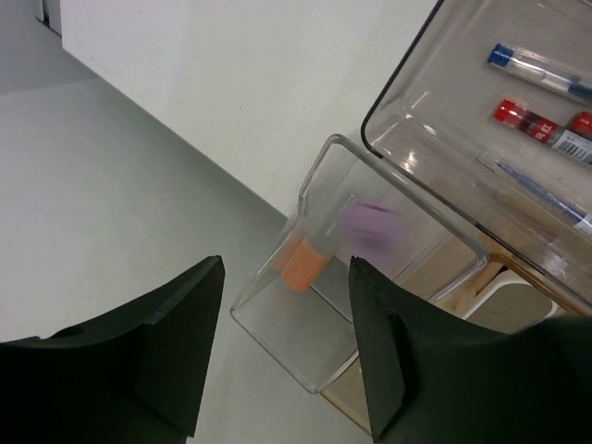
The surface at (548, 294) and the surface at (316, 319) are 6.6 inches apart.
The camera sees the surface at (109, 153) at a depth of 14.2 inches.
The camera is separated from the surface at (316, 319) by 10.9 inches.
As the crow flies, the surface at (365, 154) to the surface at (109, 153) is 12.0 inches.
